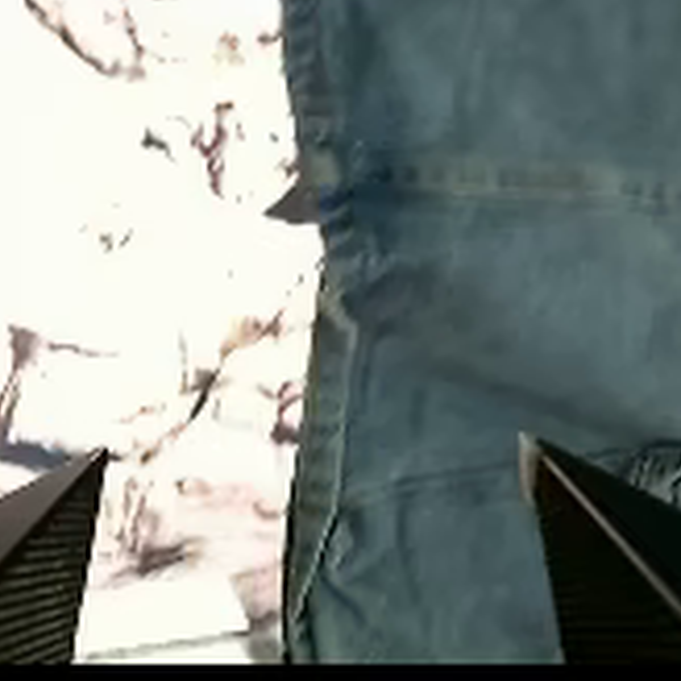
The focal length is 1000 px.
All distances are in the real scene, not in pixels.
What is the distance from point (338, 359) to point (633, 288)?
125 mm

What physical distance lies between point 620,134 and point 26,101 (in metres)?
0.222

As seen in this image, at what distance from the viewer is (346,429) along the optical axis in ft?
1.265

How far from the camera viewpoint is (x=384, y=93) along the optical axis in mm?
355

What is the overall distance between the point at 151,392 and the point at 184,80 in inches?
4.28

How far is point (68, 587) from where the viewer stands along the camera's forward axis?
13.3 centimetres

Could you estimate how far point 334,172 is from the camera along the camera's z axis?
355mm

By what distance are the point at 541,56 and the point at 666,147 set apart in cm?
6.6

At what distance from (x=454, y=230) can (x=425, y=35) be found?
0.235 feet

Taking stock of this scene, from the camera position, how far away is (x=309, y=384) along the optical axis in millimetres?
376

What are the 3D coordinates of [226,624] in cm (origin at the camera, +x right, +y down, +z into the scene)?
(-4.5, 11.2, 39.3)

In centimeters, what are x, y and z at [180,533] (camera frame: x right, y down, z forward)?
(-6.0, 7.3, 37.4)

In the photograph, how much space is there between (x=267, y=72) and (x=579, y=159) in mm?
128

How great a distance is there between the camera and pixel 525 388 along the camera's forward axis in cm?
40.4

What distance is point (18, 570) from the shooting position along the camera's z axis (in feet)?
0.350

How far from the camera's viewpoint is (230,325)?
0.357 metres

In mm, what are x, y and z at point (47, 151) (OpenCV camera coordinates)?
(-94, -61, 315)

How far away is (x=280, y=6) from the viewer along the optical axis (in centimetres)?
33.4
